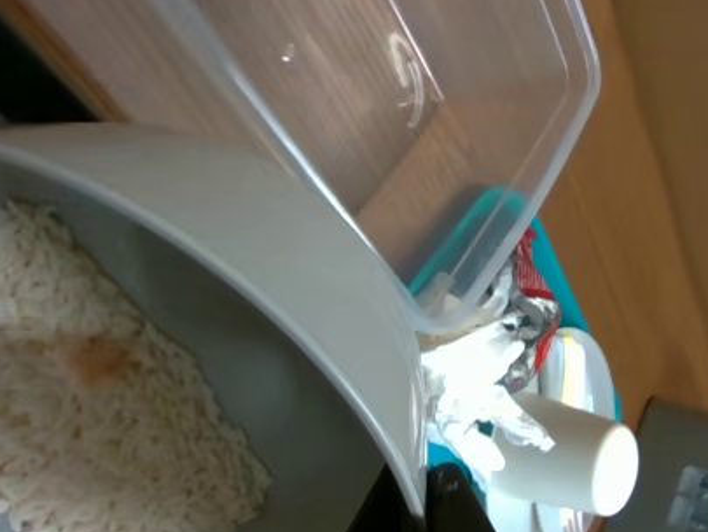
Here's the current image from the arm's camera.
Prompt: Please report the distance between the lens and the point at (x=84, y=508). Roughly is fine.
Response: 0.13m.

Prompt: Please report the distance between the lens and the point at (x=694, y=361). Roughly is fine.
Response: 0.66m.

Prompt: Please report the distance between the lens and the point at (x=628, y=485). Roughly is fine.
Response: 0.34m.

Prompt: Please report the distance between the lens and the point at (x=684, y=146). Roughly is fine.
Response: 0.55m.

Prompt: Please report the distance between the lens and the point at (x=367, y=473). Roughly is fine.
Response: 0.12m.

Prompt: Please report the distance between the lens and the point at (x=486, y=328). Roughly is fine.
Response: 0.29m.

